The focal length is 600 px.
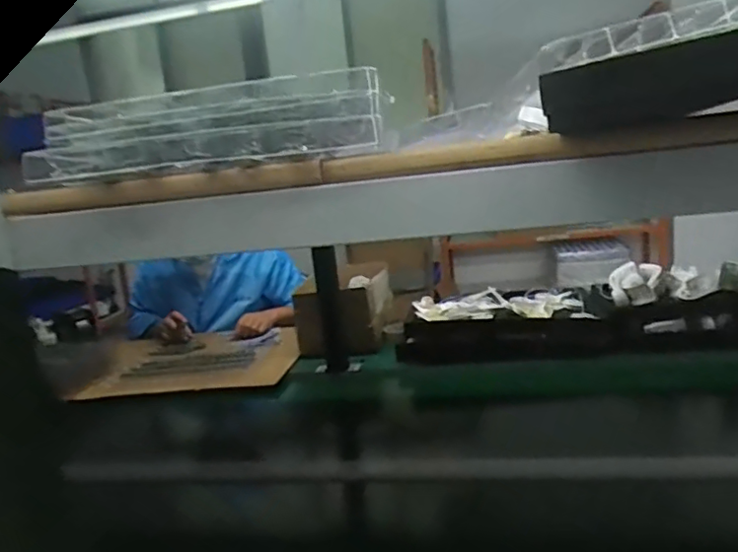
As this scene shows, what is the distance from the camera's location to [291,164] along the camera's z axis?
1.317 feet

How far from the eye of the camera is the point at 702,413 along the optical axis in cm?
121.6

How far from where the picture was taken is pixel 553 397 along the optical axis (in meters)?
1.30

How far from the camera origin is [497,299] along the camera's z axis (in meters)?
1.43

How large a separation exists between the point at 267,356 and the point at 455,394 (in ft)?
1.43

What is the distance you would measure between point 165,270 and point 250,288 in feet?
0.84

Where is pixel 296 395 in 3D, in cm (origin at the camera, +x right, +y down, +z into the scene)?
(-15.9, 26.3, 132.2)

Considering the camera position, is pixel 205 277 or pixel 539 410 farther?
pixel 205 277

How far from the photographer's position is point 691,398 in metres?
1.21

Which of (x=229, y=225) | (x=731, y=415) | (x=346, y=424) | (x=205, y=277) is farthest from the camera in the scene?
(x=205, y=277)

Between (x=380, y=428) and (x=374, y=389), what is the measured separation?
11.5cm

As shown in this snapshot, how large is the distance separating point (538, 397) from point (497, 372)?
10.0 cm

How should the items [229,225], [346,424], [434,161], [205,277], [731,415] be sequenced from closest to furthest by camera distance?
[434,161], [229,225], [731,415], [346,424], [205,277]

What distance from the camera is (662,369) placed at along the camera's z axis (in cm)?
121.4

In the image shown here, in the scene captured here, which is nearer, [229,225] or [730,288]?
[229,225]

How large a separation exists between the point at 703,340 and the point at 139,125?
3.892 feet

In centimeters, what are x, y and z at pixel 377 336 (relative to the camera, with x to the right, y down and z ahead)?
(2.0, 14.8, 146.7)

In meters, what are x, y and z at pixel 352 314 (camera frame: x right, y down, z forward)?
(-0.037, 0.090, 1.389)

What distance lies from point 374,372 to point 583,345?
458mm

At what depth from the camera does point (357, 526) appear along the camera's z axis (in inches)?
55.09

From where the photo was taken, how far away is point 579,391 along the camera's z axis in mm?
1275

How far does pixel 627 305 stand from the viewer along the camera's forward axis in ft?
4.19

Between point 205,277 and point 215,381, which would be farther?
point 205,277
